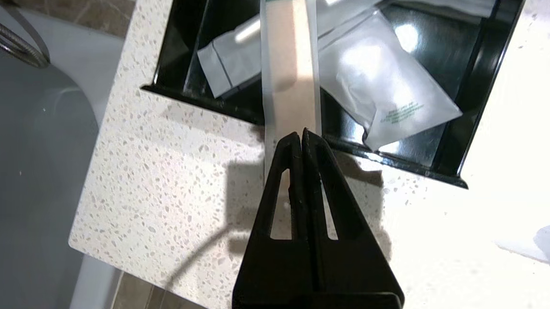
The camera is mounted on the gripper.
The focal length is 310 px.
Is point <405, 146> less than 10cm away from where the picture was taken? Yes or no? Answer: no
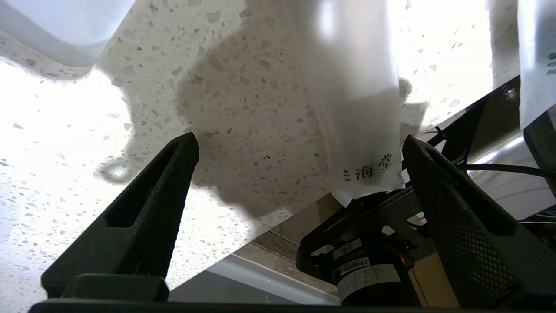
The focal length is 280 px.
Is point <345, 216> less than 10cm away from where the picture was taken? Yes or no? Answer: no
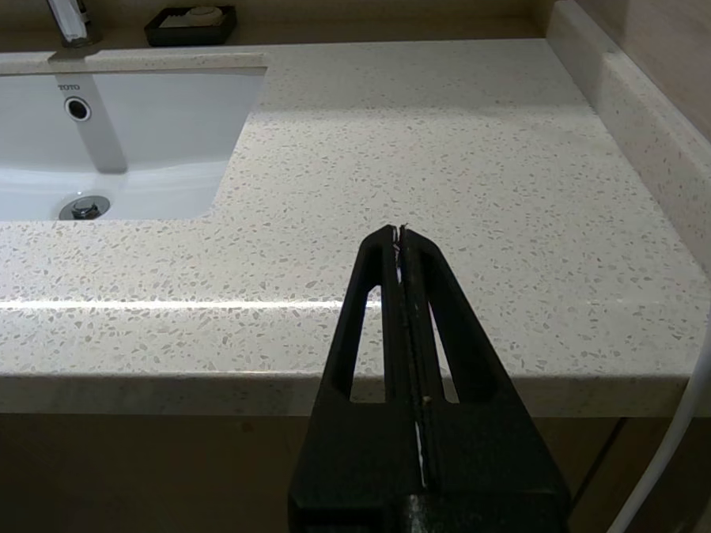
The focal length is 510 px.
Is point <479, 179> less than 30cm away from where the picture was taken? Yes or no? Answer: no
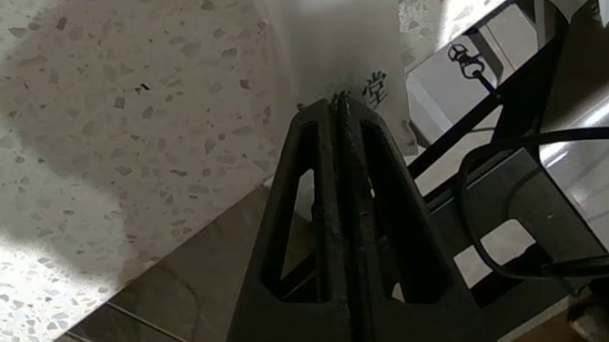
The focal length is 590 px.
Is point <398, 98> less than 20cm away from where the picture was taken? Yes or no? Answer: yes
